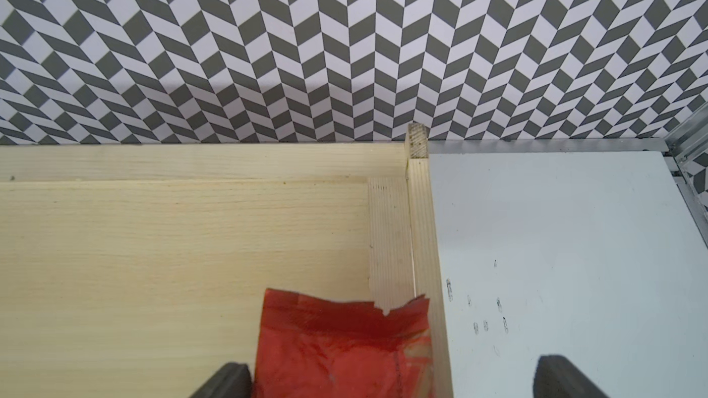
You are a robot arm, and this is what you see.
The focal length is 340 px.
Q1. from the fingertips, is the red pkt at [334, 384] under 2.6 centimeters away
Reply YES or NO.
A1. YES.

